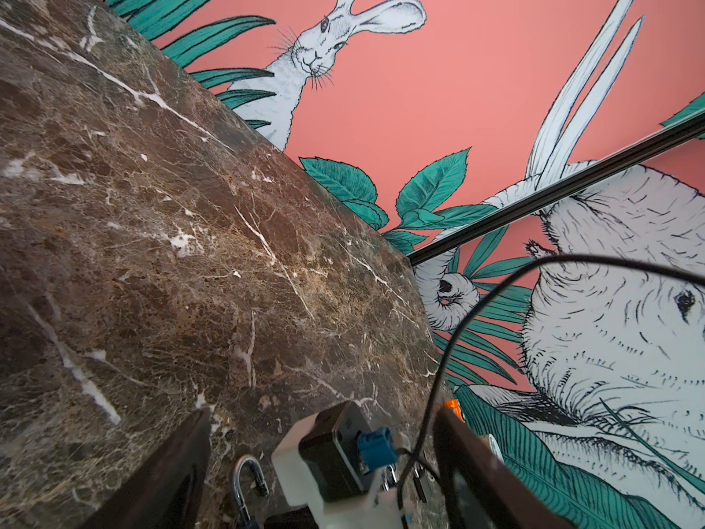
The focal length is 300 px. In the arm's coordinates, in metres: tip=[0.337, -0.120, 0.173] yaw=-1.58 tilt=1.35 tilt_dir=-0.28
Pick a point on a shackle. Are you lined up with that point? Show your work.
Shackle: pixel (245, 476)
Where the gripper would land if lowered vertically: (95, 486)
Gap right in the picture ≈ 0.105 m
Gap up in the picture ≈ 0.017 m
Picture right, in the arm's axes = (cos(yaw), sin(yaw)) = (cos(-1.58), sin(-1.58)) = (-0.009, -1.000)
Picture up, in the arm's axes = (-sin(yaw), cos(yaw)) = (1.000, -0.009)
Move = gap right × picture right + gap up × picture up = 0.105 × (-0.009, -1.000) + 0.017 × (1.000, -0.009) = (0.016, -0.105) m
Target = tip + move = (0.337, -0.120) + (0.016, -0.105) = (0.353, -0.225) m
Distance to move = √(0.016² + (-0.105)²) = 0.106 m
Lined up (within 0.02 m)? 0.106 ≥ 0.02, so no
